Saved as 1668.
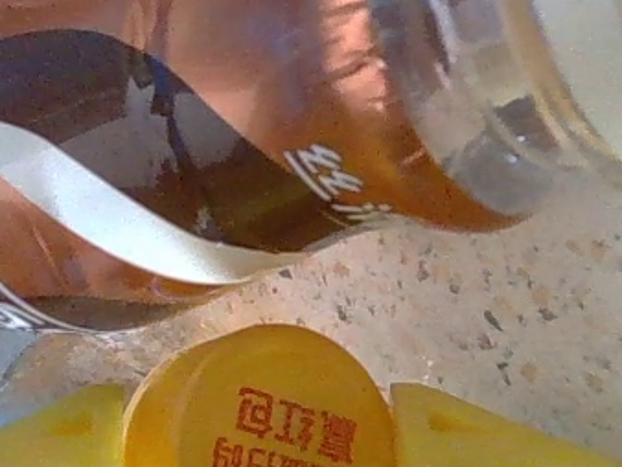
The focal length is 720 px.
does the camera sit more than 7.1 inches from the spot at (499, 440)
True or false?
false
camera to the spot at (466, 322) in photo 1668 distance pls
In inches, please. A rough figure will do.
4 inches
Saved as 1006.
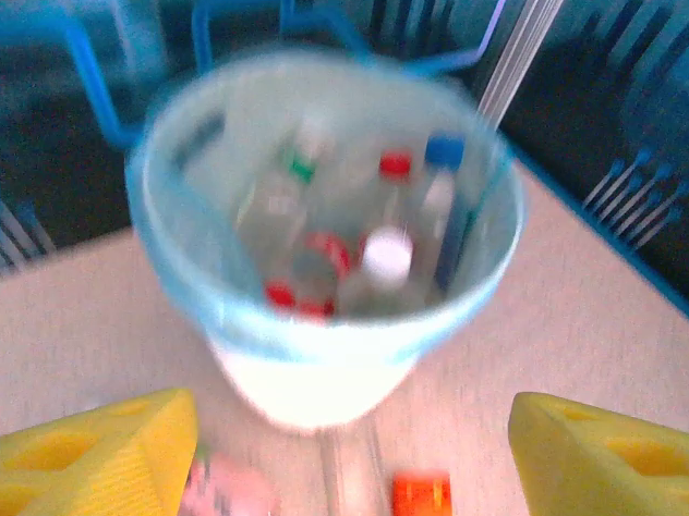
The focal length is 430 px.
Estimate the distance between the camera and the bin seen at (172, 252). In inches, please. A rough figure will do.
9 inches
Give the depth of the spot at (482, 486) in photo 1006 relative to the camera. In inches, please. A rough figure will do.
18 inches
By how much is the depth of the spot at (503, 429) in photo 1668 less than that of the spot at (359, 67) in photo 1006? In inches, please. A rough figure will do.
11 inches
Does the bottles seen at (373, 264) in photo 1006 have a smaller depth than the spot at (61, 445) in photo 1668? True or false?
false
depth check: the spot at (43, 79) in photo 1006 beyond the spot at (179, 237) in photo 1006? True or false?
true
